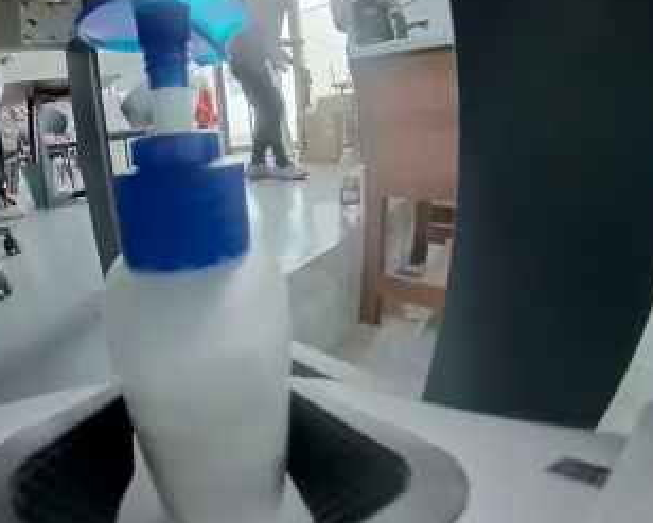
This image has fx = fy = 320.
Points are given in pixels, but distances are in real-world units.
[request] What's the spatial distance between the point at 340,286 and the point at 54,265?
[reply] ~0.742 meters
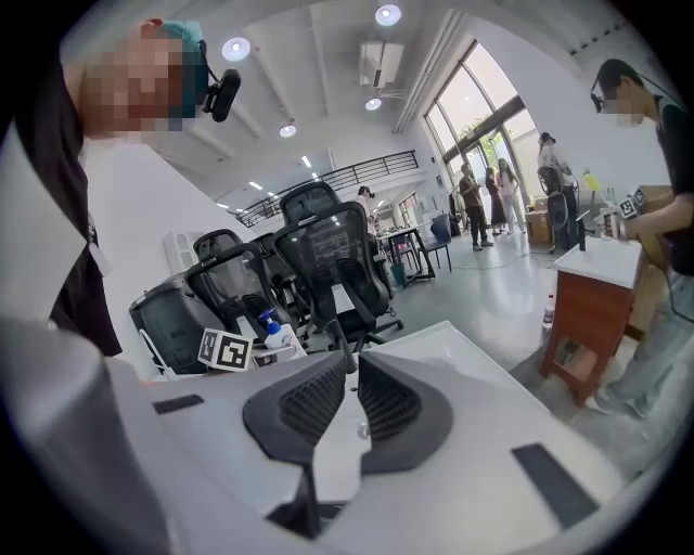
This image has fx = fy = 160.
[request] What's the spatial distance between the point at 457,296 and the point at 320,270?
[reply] ~1.378 meters
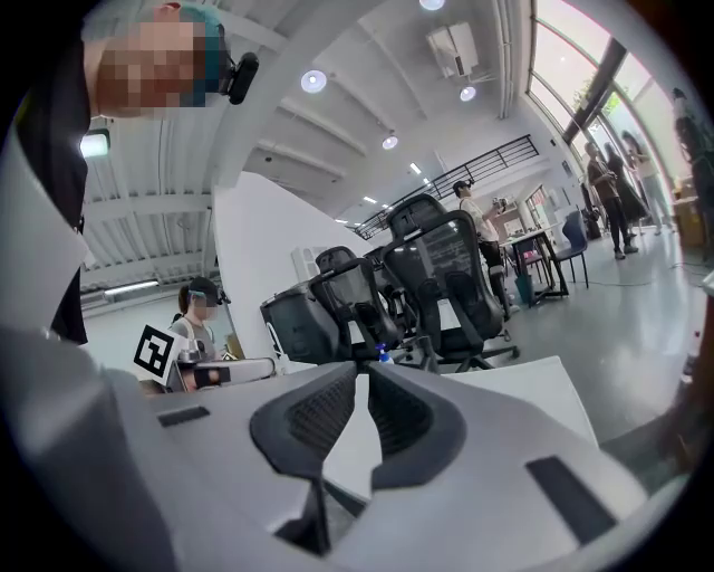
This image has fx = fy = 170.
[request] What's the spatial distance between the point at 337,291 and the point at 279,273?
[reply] ~1.708 meters
